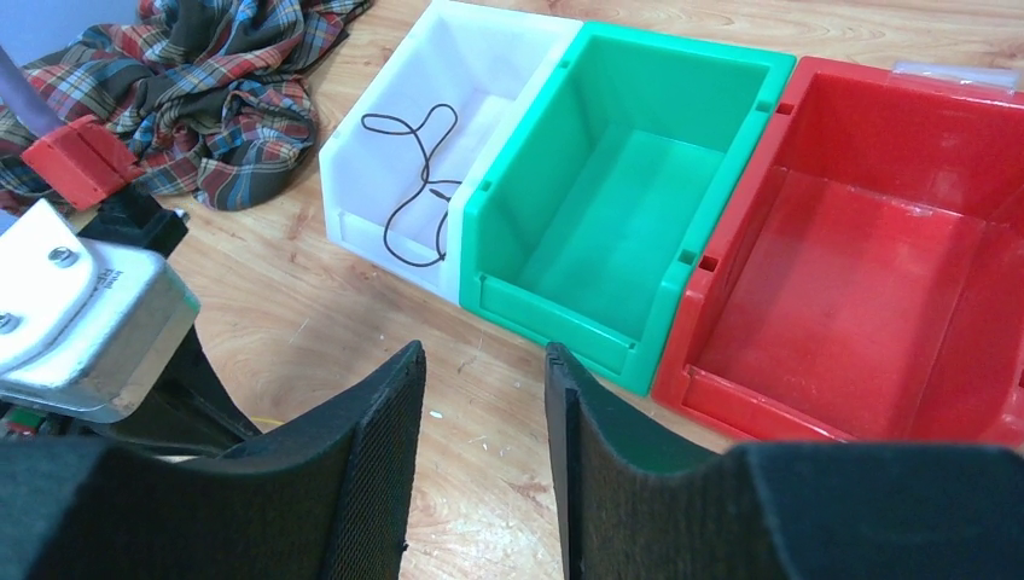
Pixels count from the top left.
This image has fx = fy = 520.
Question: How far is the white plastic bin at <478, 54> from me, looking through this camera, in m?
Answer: 0.376

